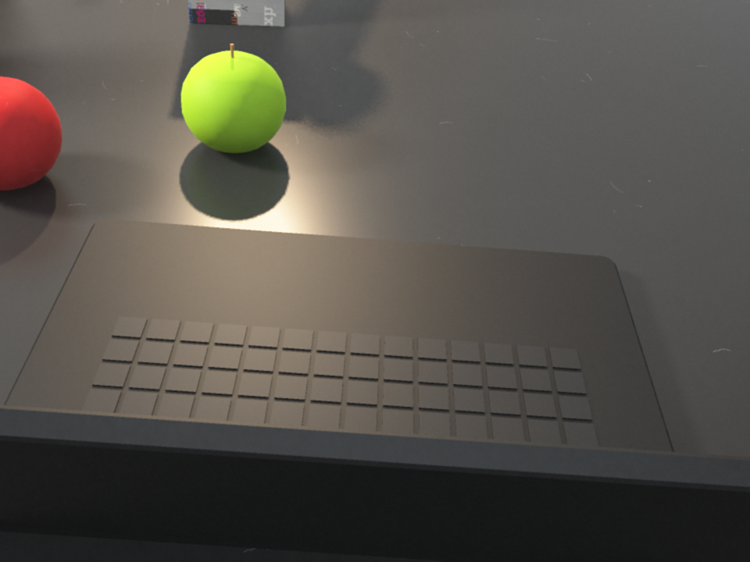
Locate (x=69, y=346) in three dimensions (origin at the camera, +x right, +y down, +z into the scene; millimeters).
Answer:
(-167, 36, 469)

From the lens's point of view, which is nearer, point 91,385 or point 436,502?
point 436,502

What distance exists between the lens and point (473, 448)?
0.636ft

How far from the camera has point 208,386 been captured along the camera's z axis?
1.480ft

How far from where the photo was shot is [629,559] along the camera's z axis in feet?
1.159

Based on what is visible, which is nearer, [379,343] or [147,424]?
[147,424]

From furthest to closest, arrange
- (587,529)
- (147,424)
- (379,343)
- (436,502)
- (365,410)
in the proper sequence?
(379,343), (365,410), (587,529), (436,502), (147,424)

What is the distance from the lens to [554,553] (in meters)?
0.348

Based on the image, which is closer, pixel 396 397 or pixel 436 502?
pixel 436 502

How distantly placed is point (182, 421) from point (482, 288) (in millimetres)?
359

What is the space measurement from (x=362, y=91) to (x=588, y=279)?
30.5cm

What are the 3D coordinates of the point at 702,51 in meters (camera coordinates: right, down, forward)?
(0.337, -0.236, 0.881)

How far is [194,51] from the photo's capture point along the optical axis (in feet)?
2.614

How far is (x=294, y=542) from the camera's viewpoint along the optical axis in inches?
14.73

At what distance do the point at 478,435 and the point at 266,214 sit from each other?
0.794 ft

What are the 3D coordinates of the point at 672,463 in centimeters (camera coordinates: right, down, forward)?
(6.8, 4.1, 19.5)

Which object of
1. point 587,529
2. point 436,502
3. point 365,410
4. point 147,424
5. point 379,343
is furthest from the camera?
point 379,343

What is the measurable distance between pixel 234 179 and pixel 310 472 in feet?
1.486

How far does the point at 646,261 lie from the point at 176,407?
0.334 metres

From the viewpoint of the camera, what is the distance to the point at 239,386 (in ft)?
1.490

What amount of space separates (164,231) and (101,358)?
12.0 centimetres

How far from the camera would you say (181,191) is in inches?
24.20

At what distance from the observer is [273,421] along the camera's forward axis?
0.436 metres
